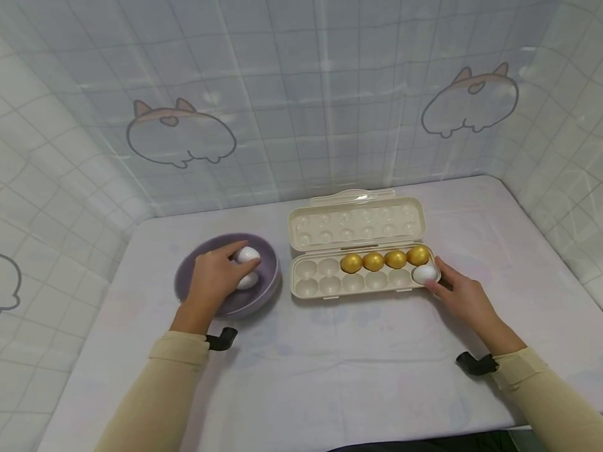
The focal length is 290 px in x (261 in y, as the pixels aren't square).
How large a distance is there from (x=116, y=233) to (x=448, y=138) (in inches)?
34.10

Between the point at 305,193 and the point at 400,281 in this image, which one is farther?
the point at 305,193

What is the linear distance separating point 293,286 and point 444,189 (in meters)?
0.487

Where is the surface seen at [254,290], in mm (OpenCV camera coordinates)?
(-97, 149, 623)

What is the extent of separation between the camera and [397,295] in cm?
57.0

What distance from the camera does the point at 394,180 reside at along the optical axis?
76.3 cm

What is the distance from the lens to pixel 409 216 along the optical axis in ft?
2.082

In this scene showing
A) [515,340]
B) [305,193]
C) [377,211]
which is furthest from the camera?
[305,193]

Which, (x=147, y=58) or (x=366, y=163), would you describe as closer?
(x=147, y=58)

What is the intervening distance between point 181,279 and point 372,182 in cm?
51.4

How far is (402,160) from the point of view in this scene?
0.707 m

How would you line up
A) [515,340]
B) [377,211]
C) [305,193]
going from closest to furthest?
[515,340], [377,211], [305,193]

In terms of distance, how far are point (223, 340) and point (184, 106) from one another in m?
0.475

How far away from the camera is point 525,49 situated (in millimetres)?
491

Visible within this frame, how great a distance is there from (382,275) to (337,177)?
308 millimetres

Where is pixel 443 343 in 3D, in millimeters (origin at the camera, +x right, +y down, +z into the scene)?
(257, 235, 500)

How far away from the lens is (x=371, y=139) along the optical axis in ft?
2.142

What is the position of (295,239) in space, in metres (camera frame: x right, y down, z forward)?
(-0.011, 0.034, 0.666)

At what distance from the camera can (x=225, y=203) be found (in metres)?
0.826

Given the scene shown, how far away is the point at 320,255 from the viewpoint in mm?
641

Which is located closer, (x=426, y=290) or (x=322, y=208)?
(x=426, y=290)

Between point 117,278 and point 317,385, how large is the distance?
20.92 inches

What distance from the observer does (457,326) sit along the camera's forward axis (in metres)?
0.479
